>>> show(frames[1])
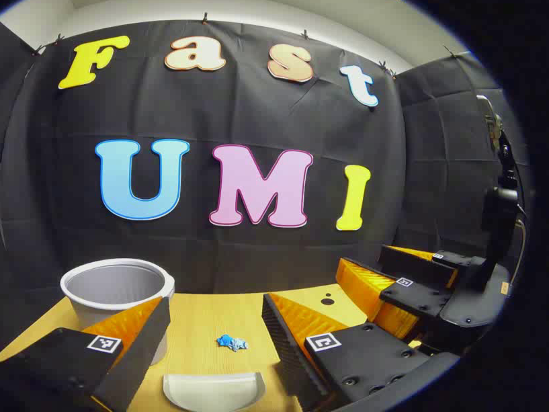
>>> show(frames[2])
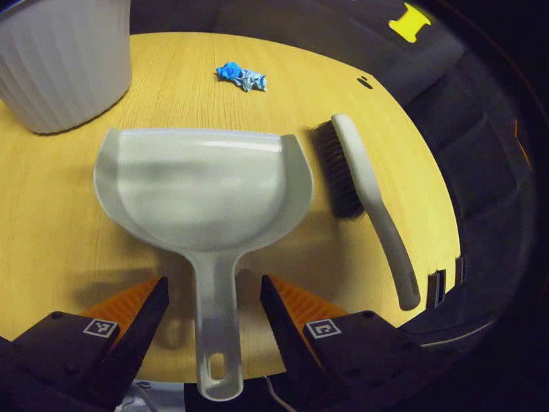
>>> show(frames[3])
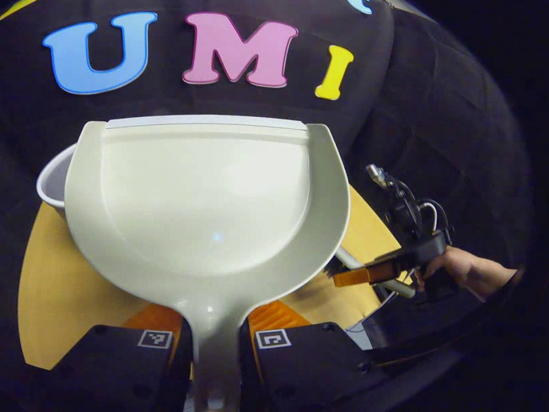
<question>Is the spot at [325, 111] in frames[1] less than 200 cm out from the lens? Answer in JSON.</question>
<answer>{"estimate": true}</answer>
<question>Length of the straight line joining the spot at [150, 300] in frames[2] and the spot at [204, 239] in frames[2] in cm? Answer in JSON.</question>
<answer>{"estimate_cm": 7.3}</answer>
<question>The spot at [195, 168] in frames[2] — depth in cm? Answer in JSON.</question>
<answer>{"estimate_cm": 17.5}</answer>
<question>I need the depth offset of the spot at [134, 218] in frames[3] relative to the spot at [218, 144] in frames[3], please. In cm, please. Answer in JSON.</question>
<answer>{"estimate_cm": -2.1}</answer>
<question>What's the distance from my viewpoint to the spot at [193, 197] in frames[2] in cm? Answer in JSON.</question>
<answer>{"estimate_cm": 16.8}</answer>
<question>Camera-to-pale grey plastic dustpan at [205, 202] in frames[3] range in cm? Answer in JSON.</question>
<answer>{"estimate_cm": 13.7}</answer>
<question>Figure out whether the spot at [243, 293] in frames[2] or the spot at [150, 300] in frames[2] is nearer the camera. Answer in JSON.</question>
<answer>{"estimate": "spot at [150, 300] in frames[2]"}</answer>
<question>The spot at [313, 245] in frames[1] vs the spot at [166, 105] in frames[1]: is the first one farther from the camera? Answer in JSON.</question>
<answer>{"estimate": true}</answer>
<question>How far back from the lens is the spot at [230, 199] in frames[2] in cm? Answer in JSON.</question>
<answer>{"estimate_cm": 17.9}</answer>
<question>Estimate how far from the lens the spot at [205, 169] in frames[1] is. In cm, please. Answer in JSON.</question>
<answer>{"estimate_cm": 56.2}</answer>
